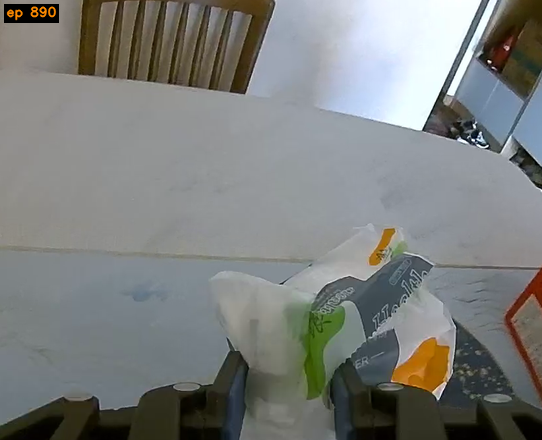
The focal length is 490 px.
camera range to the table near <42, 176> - 0.413 m
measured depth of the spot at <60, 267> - 0.343 m
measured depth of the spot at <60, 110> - 0.503 m
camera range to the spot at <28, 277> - 0.327 m
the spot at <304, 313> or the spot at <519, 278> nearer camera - the spot at <304, 313>
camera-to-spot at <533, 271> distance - 0.517 m
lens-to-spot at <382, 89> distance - 1.398 m
